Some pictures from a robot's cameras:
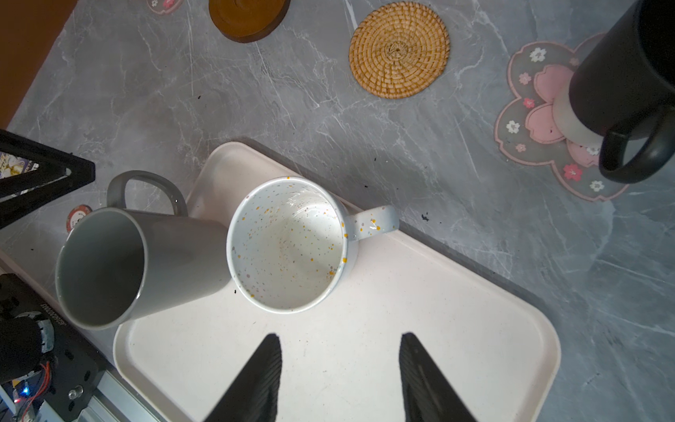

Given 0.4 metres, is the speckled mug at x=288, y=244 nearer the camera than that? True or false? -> true
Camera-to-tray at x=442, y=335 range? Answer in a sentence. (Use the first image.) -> It's roughly 0.248 metres from the lens.
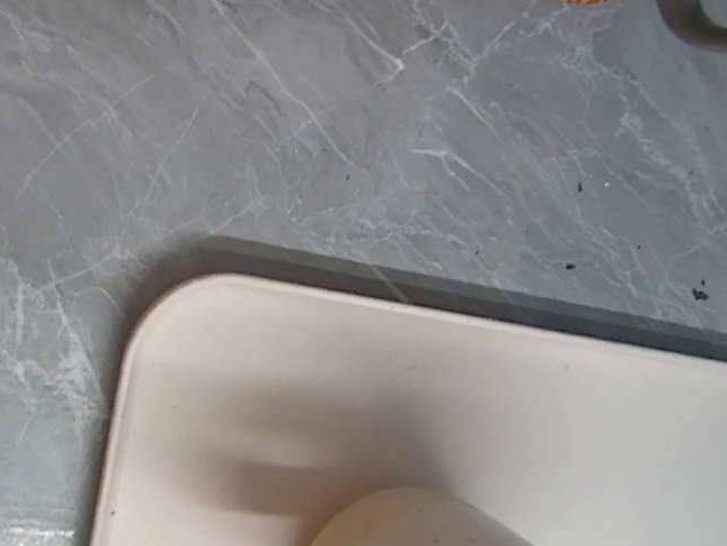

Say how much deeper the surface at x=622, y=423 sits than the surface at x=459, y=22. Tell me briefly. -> Around 0.058 metres deeper.
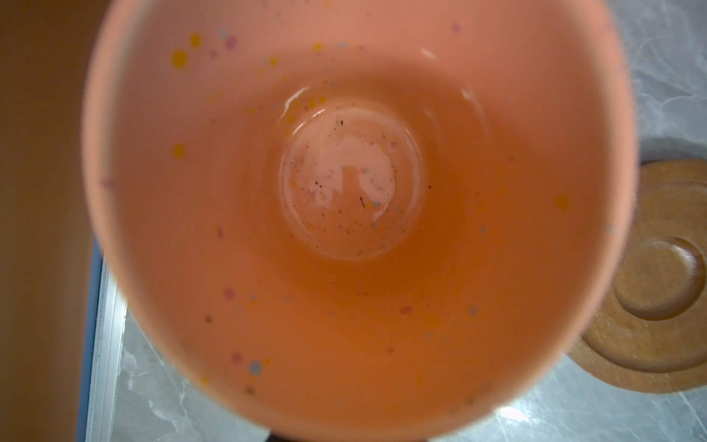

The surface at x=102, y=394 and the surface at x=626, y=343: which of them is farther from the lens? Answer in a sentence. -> The surface at x=102, y=394 is further.
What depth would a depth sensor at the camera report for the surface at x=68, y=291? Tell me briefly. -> 0.186 metres, roughly.
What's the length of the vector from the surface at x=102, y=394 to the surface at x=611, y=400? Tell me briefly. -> 0.331 metres
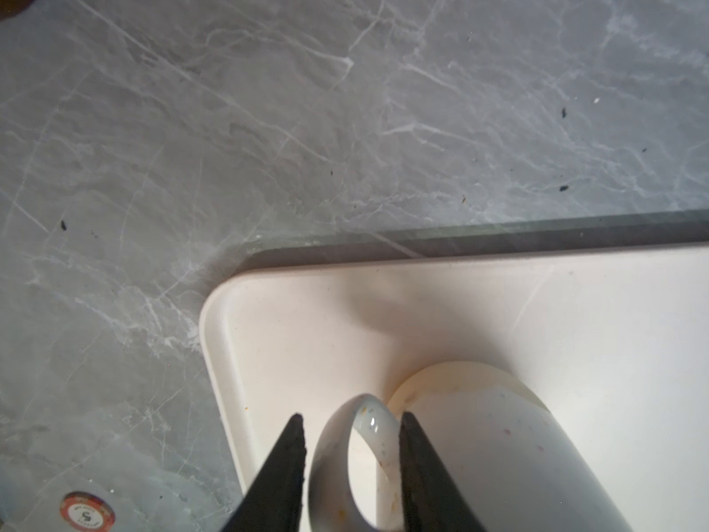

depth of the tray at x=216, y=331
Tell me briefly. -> 0.156 metres, roughly.
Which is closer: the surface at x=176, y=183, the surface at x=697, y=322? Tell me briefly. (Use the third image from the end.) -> The surface at x=176, y=183, I think.
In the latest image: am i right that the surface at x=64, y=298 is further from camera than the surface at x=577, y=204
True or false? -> true
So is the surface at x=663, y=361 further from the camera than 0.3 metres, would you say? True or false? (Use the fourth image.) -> false
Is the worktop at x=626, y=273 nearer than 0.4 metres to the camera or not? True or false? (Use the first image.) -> true
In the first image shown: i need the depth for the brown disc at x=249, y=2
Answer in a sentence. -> I'd say 0.325 metres.
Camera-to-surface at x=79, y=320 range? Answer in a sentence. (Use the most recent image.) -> It's roughly 0.169 metres from the lens.
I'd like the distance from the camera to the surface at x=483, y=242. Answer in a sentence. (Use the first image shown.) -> It's 0.252 metres away.
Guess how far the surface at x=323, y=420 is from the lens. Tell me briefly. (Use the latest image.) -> About 0.180 metres from the camera.
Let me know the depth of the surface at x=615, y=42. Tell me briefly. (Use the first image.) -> Estimated at 0.165 metres.
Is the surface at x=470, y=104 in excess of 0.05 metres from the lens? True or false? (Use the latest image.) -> true
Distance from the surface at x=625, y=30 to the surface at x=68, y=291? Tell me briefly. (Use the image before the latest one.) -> Just about 0.374 metres.
